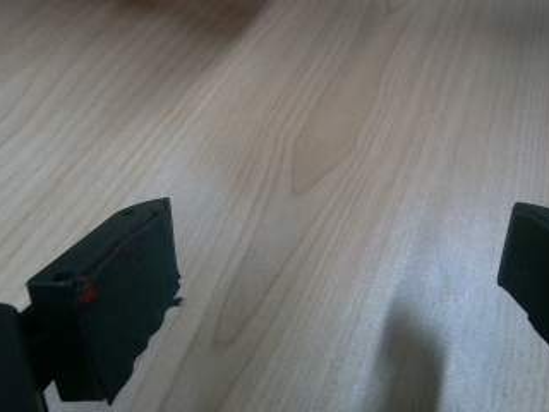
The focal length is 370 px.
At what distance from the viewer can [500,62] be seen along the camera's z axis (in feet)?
0.587

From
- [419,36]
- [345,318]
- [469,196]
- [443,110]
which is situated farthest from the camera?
[419,36]

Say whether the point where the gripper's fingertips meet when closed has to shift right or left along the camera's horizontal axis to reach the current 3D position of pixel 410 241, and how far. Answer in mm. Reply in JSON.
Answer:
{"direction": "right", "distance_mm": 30}

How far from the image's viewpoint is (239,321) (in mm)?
115

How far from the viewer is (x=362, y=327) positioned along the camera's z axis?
0.373 feet

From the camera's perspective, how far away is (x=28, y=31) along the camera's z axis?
0.595ft

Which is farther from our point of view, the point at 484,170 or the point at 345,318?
the point at 484,170

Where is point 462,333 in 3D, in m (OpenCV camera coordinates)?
(0.059, 0.040, 0.112)

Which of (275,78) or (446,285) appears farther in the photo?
(275,78)

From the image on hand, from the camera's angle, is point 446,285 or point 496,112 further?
point 496,112

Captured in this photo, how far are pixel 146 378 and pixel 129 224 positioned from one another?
5.5 centimetres

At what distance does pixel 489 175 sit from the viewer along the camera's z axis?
144mm

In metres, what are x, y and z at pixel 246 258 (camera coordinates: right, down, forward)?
(-0.009, 0.017, 0.125)

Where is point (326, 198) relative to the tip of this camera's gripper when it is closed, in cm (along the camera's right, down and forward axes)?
(0.1, -1.0, 2.5)

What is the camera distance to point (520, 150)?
0.151 m

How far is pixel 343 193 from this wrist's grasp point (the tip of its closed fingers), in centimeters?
3.0

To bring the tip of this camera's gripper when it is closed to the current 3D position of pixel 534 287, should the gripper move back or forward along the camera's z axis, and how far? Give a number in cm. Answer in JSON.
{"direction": "back", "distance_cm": 3.3}

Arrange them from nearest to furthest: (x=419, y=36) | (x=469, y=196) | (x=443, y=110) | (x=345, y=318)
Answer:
(x=345, y=318) < (x=469, y=196) < (x=443, y=110) < (x=419, y=36)

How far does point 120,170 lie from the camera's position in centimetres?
14.3

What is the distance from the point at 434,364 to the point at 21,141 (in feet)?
0.546

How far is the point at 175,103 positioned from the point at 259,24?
0.066m

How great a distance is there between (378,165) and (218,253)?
0.231 ft

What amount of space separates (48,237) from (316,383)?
0.322 ft

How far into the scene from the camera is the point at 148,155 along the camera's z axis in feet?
0.480

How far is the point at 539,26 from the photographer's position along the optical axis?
0.196m

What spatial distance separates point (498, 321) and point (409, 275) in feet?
0.103

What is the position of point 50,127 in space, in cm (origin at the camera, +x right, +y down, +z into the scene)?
(-8.7, -3.1, 15.2)
